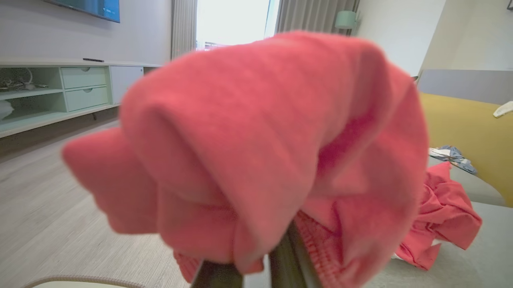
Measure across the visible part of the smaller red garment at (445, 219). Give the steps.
Physical size ≈ 13.0 cm
Edges: (426, 270), (459, 183)
Size in pixels = √((459 − 426)² + (270 − 183)²) = 93 px
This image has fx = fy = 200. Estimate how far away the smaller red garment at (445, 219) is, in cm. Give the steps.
Depth = focal length × physical size ÷ size in pixels = 200 × 13.0 ÷ 93 = 28.0 cm
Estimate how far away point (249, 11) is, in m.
3.473
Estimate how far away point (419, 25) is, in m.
1.896
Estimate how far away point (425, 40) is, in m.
1.797
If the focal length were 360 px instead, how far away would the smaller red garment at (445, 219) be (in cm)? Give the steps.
Depth = focal length × physical size ÷ size in pixels = 360 × 13.0 ÷ 93 = 50.3 cm
